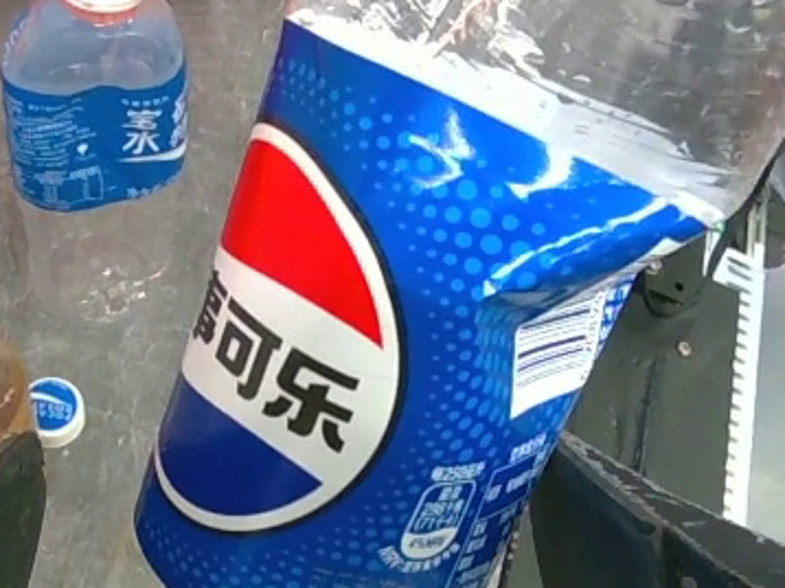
### A robot must reject the incorrect claim about distance to the camera. Which does it reject: the Pepsi bottle at (x=562, y=29) is nearer or the cap at (x=55, y=402) is nearer?
the cap is nearer

### Is the horizontal gap from the Pepsi bottle at (x=562, y=29) to the right edge bigger than half the image width?
no

### In a horizontally flipped, selfie-style version of this photo, is the cap at (x=55, y=402) on the left or right?
right

### If image x increased to the left instead, would the x of the cap at (x=55, y=402) minus the x of the Pepsi bottle at (x=562, y=29) be positive or negative?
positive

